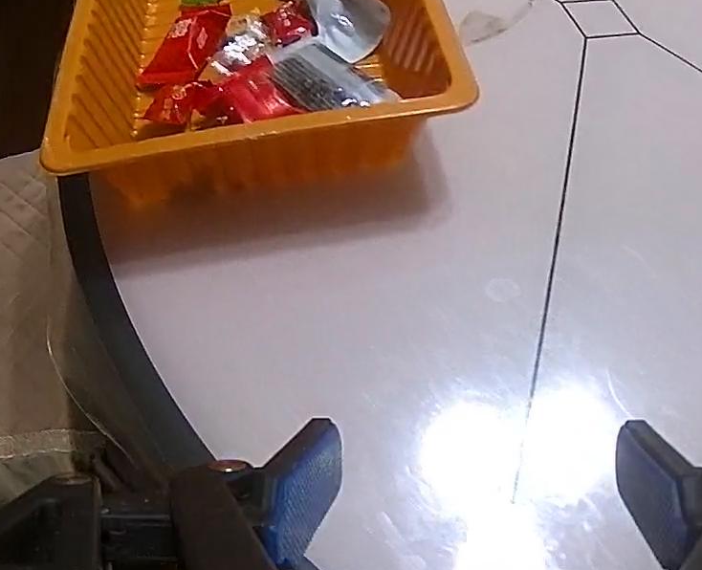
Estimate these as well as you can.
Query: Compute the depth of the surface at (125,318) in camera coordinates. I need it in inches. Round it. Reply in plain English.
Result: The estimated depth of the surface at (125,318) from the camera is 14 in.
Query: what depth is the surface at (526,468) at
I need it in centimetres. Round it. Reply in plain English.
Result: The camera is separated from the surface at (526,468) by 30 cm.
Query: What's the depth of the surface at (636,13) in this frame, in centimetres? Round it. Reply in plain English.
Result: The surface at (636,13) has a depth from the camera of 48 cm.
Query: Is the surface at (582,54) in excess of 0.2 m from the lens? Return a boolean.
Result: true
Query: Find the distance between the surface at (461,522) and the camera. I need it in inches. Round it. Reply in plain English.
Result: From the lens, the surface at (461,522) is about 11 in away.
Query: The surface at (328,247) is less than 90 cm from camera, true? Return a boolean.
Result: true
